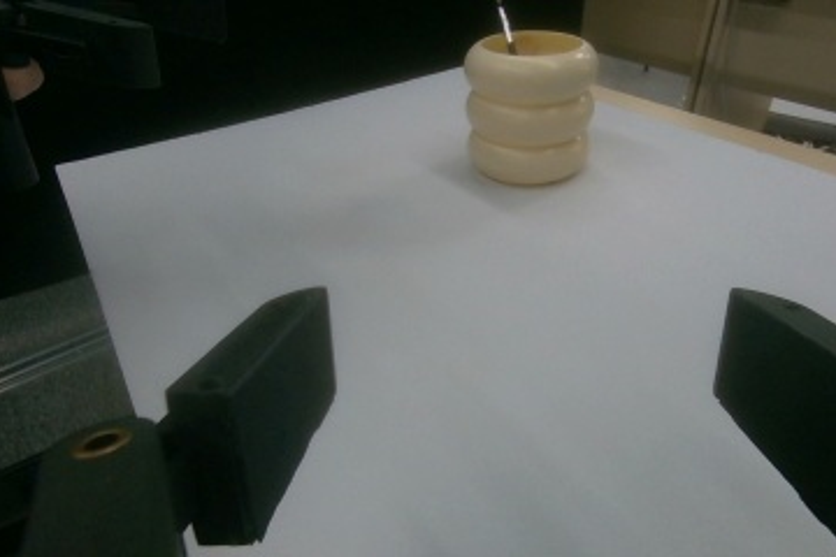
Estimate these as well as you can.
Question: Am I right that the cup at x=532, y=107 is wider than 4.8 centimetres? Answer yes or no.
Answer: yes

